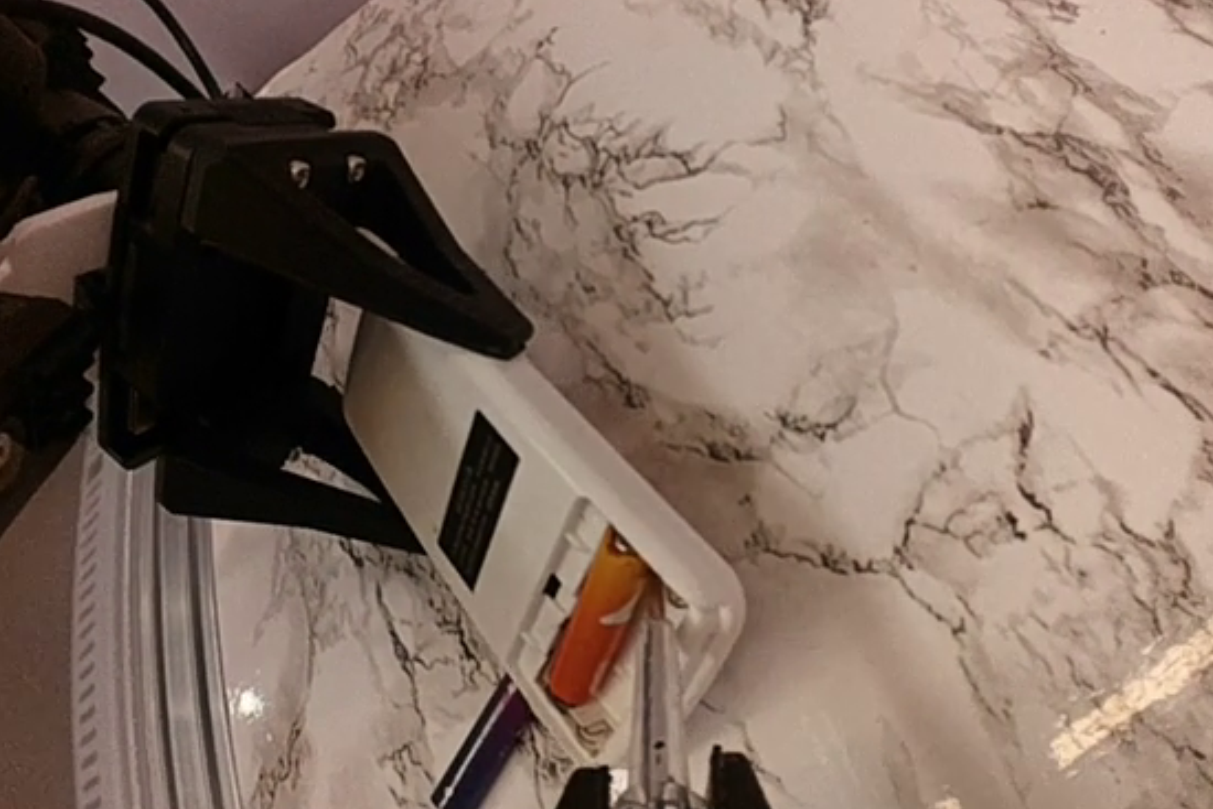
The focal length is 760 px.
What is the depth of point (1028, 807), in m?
0.12
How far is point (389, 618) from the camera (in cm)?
20.6
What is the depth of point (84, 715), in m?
0.26
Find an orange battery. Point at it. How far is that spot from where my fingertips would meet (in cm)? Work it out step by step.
Where the fingertips would meet: at (652, 789), depth ≈ 9.4 cm
Orange battery: at (616, 578), depth ≈ 13.1 cm
Forward = object depth - fingertip depth = 13.1 - 9.4 = 3.7 cm
Right of the fingertips ≈ -0.6 cm
Down from the fingertips ≈ -2.2 cm
Total distance = √(forward² + right² + down²) = √(3.7² + (-0.6)² + (-2.2)²) = 4.3 cm
